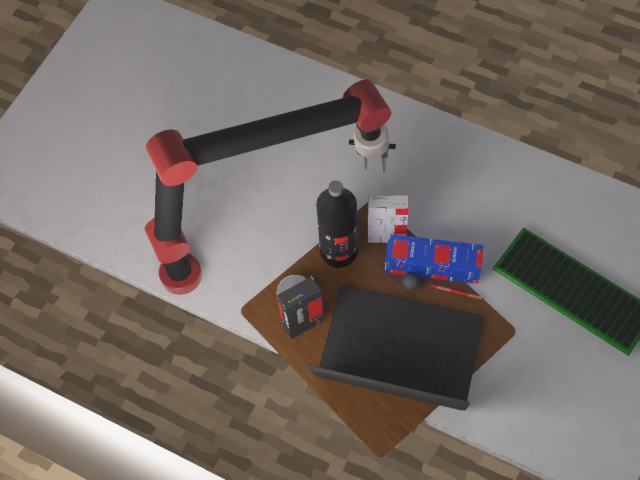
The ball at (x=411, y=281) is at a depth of 2.36 meters.
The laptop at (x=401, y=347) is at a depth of 2.32 meters.
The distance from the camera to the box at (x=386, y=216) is 2.34 meters.
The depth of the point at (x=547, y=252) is 2.41 meters.
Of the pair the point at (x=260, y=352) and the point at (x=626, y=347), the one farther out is the point at (x=260, y=352).
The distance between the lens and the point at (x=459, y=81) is 3.48 meters.
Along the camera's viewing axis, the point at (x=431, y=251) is 2.37 meters out.
